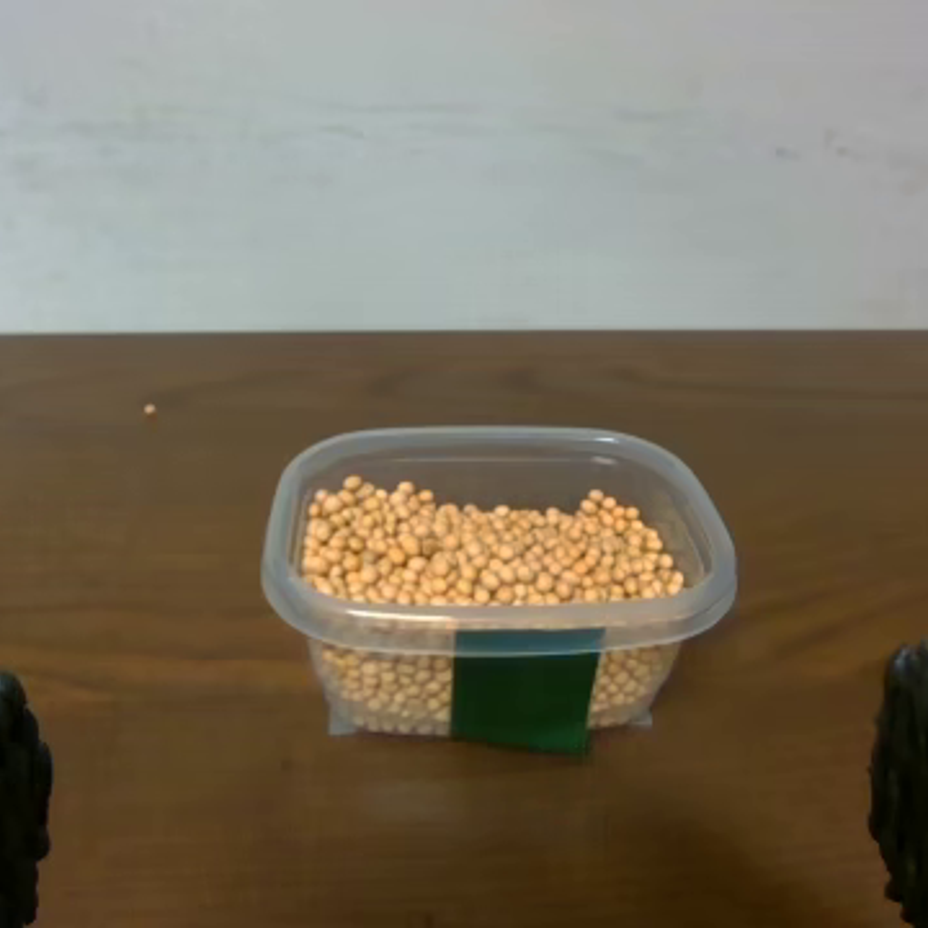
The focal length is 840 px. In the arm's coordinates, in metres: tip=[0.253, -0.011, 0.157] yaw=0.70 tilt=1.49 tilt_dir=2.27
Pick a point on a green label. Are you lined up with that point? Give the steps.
Green label: pixel (516, 694)
Going straight down, the gripper lands: below the picture
Offset right in the picture ≈ 0.027 m
Offset up in the picture ≈ 0.139 m
Picture right, in the arm's axes = (cos(yaw), sin(yaw)) = (cos(0.70), sin(0.70)) = (0.765, 0.644)
Picture up, in the arm's axes = (-sin(yaw), cos(yaw)) = (-0.644, 0.765)
Move = offset right · picture right + offset up · picture up = 0.027 · (0.765, 0.644) + 0.139 · (-0.644, 0.765) = (-0.069, 0.124) m
Goal = tip + move = (0.253, -0.011) + (-0.069, 0.124) = (0.184, 0.113) m
Distance to move = √((-0.069)² + 0.124²) = 0.142 m
Lined up (within 0.02 m)? 0.142 ≥ 0.02, so no
